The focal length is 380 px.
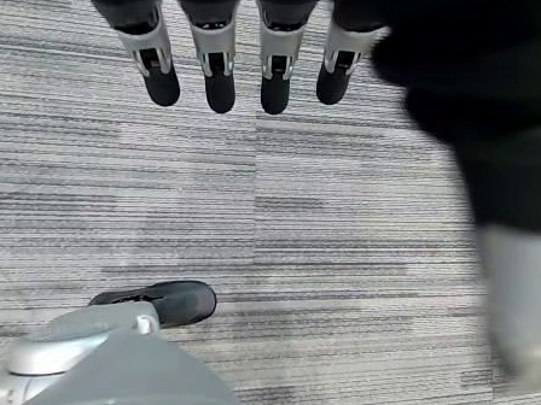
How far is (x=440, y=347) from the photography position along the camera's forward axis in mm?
740

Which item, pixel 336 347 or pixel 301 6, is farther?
pixel 336 347

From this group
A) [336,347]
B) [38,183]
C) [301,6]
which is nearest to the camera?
[301,6]

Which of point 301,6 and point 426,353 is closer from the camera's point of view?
point 301,6

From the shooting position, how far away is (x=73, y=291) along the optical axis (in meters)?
0.58

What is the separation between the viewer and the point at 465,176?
104 mm

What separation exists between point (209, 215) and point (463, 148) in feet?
1.86

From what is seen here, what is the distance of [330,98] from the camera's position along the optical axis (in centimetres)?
17.5

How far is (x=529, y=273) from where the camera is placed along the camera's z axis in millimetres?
113

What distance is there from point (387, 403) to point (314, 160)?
46.5 centimetres

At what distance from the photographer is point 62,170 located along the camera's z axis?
1.933ft

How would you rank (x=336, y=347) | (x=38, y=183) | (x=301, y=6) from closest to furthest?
(x=301, y=6), (x=38, y=183), (x=336, y=347)

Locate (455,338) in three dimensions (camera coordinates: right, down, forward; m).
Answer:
(0.362, 0.265, 0.750)

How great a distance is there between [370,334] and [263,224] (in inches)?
11.22

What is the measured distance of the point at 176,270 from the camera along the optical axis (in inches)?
24.53

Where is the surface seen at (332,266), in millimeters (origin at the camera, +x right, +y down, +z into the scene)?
(113, 118, 694)

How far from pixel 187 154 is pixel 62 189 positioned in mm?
199

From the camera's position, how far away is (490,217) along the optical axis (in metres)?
0.11

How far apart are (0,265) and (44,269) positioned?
2.28 inches

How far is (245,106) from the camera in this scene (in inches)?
26.52

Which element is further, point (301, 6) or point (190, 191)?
point (190, 191)

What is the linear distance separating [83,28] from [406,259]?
0.70 m

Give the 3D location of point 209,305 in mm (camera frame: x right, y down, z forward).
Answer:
(-98, 166, 613)
